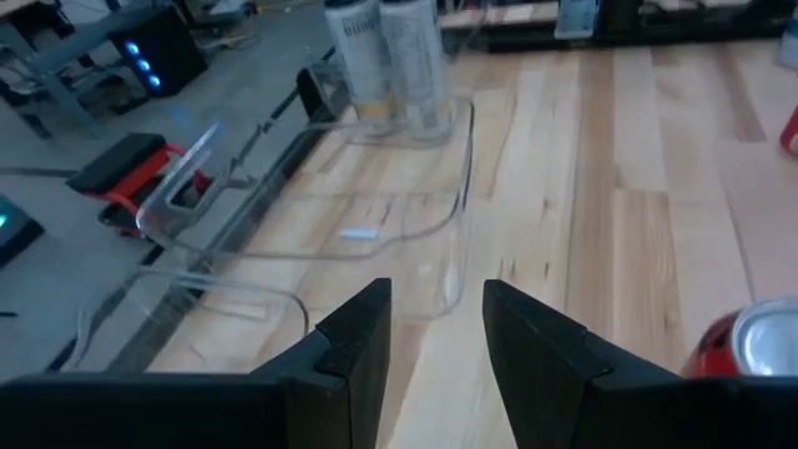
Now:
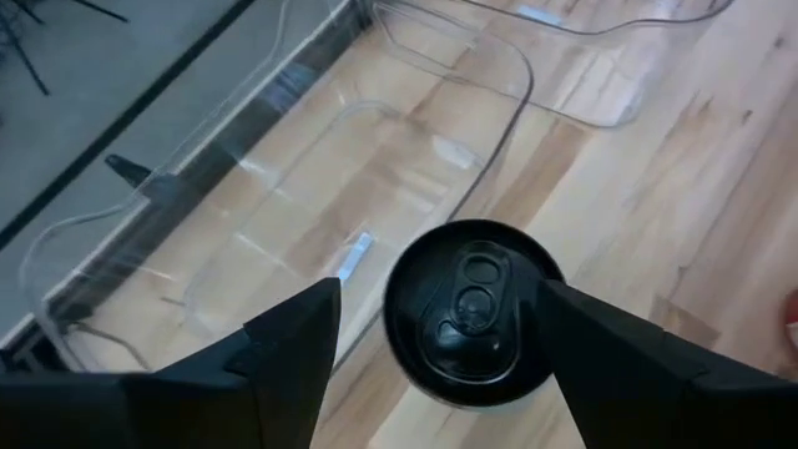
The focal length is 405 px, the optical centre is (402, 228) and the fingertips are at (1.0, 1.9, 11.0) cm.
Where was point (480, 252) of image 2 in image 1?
out of view
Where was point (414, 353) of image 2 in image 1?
out of view
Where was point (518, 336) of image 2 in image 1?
out of view
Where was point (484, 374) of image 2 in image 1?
out of view
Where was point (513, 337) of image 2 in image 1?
out of view
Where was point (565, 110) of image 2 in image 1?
[401, 311]
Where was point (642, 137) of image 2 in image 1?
[472, 313]
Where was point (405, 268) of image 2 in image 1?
out of view
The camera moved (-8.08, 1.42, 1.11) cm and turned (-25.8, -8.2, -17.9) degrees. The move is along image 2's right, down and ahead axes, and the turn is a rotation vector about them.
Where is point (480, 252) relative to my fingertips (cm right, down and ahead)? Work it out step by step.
Same point in image 1: out of view, so can't triangulate
Depth ≈ 12.7 cm
Right of the camera = (x − centre x) × depth / focal length = (480 − 402) × 12.7 / 405 = 2.4 cm
Down from the camera = (y − centre y) × depth / focal length = (252 − 228) × 12.7 / 405 = 0.8 cm
Offset = (right, down, depth) − fingertips = (2.4, 0.8, 12.7) − (1.0, 1.9, 11.0) = (1.4, -1.1, 1.7) cm
Between the fingers? no
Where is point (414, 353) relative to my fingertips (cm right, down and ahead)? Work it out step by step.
Same point in image 1: out of view, so can't triangulate
Depth ≈ 12.1 cm
Right of the camera = (x − centre x) × depth / focal length = (414 − 402) × 12.1 / 405 = 0.4 cm
Down from the camera = (y − centre y) × depth / focal length = (353 − 228) × 12.1 / 405 = 3.7 cm
Offset = (right, down, depth) − fingertips = (0.4, 3.7, 12.1) − (1.0, 1.9, 11.0) = (-0.6, 1.8, 1.1) cm
Between the fingers? no
